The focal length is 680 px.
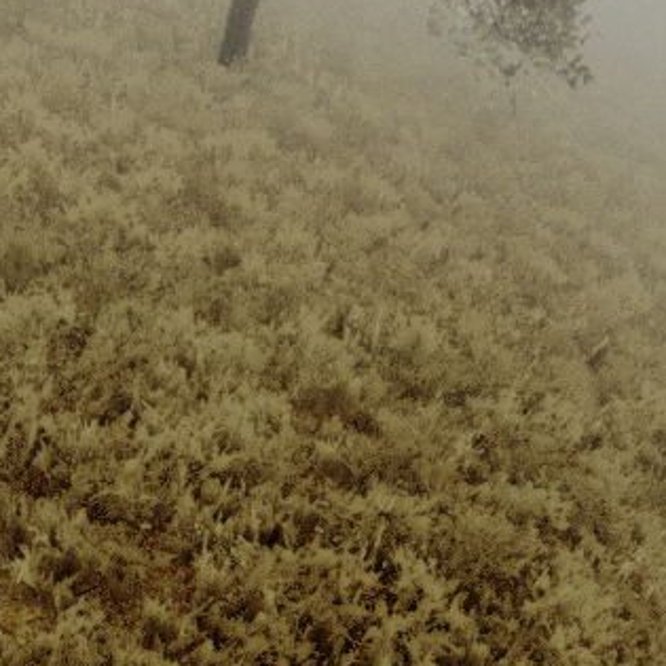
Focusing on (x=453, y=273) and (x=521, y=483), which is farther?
(x=453, y=273)

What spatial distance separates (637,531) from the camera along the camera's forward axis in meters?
5.14

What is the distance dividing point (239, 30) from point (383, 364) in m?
7.23

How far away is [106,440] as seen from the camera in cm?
400

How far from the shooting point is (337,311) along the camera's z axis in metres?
6.54

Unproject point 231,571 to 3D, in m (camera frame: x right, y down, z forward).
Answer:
(-0.56, 1.33, 3.58)

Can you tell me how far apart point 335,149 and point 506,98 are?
8.99 meters

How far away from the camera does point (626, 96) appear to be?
2610cm

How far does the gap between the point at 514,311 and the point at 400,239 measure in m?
1.53

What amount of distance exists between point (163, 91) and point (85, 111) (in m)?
1.33

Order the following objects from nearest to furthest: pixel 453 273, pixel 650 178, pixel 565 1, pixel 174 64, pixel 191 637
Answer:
1. pixel 191 637
2. pixel 453 273
3. pixel 174 64
4. pixel 565 1
5. pixel 650 178

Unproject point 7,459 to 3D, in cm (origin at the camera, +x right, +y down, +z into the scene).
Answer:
(-190, 76, 387)

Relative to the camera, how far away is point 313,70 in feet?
40.0

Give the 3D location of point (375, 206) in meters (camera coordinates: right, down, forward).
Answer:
(0.53, -1.51, 8.90)

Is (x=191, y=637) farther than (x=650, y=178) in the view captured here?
No

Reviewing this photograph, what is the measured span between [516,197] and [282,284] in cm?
505

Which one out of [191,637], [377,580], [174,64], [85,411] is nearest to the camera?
[191,637]

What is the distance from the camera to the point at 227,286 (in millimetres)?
6290

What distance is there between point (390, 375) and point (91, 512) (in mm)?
2987

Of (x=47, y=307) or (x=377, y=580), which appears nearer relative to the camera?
(x=377, y=580)

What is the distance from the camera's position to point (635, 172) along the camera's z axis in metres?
16.7

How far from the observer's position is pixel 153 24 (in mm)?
11227

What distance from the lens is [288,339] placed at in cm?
573
